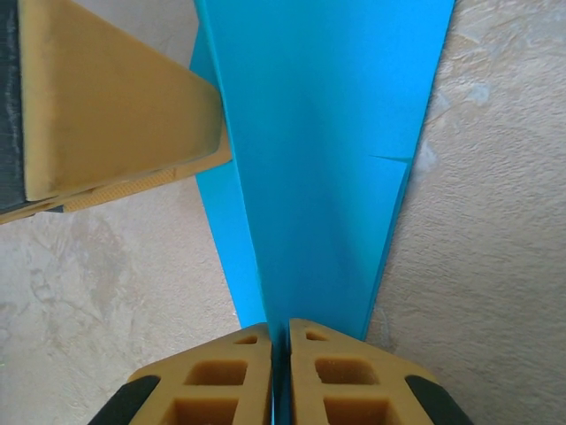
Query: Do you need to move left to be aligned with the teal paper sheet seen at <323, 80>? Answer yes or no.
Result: no
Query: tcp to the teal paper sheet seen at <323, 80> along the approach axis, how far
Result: approx. 0.032 metres
